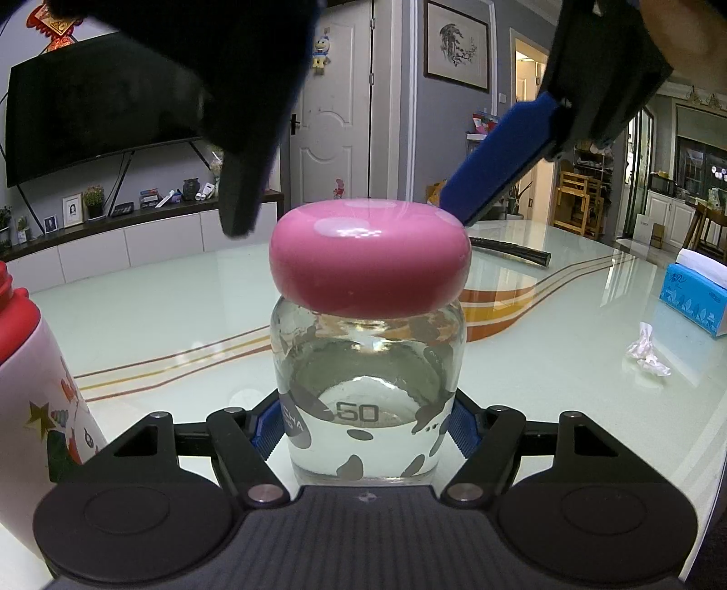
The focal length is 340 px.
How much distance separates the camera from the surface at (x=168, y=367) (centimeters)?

23.5 cm.

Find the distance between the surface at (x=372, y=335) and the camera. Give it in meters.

0.086 m.

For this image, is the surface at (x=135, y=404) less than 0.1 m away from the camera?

No.

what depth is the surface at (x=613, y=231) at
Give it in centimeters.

284.8 cm.

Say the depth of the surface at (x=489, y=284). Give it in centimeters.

40.7 cm.

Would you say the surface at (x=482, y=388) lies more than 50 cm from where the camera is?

No.

